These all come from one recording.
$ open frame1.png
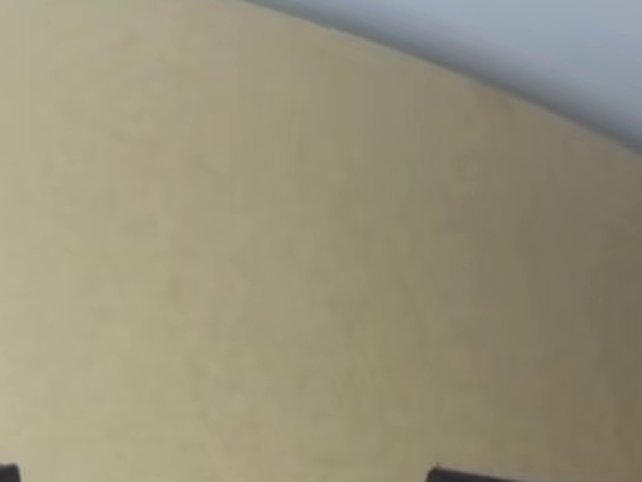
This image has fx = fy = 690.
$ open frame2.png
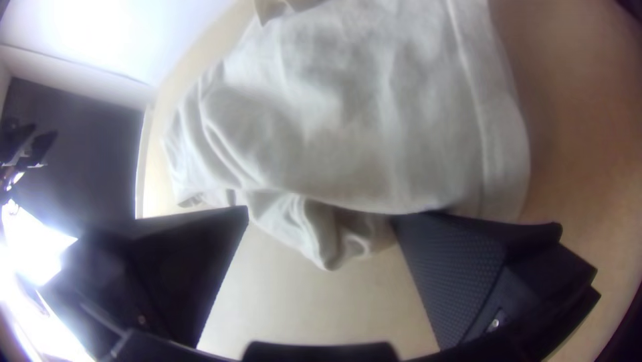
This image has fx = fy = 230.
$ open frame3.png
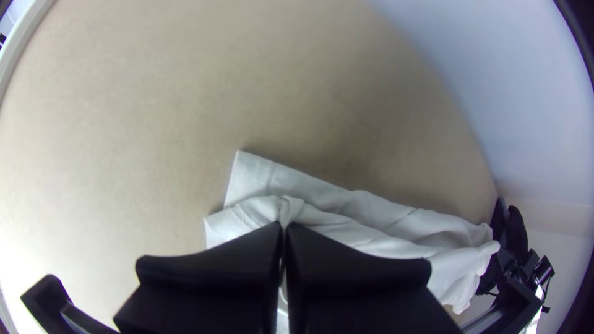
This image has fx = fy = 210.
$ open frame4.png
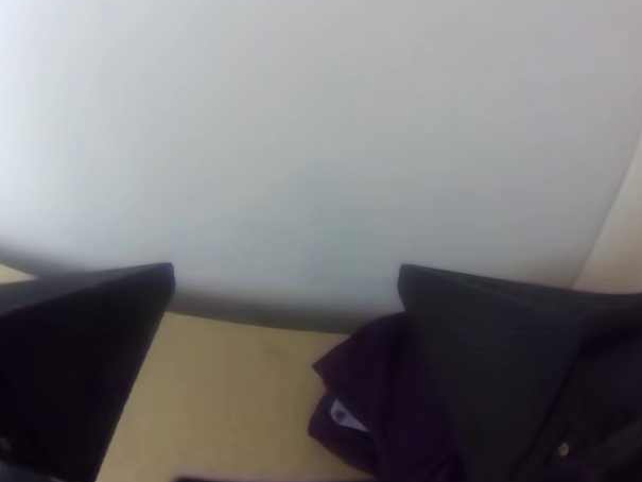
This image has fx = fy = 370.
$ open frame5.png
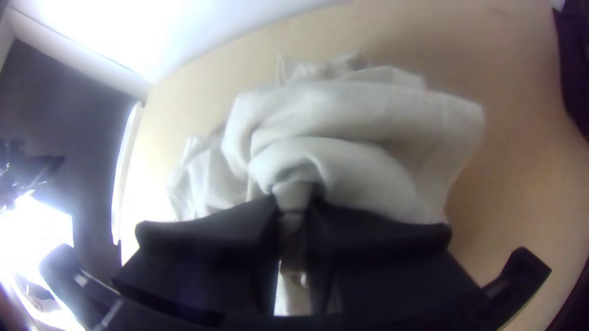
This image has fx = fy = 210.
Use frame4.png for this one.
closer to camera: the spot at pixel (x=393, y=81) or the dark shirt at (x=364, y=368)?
The dark shirt at (x=364, y=368)
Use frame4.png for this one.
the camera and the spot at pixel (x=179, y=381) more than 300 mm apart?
Yes
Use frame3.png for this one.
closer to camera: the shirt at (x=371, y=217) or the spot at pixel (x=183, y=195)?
The spot at pixel (x=183, y=195)
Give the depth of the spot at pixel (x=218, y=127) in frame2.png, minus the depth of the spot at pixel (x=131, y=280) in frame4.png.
44 mm
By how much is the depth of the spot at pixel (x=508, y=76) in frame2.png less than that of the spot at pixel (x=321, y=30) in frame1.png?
409 mm
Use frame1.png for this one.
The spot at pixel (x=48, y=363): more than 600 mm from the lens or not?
No
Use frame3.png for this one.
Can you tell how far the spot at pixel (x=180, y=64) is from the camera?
109 mm
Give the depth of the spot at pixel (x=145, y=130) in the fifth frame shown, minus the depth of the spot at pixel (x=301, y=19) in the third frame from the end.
377 mm
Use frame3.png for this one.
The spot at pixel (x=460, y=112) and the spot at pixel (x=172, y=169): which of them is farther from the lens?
The spot at pixel (x=460, y=112)
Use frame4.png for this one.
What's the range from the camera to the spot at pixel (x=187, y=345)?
453 mm
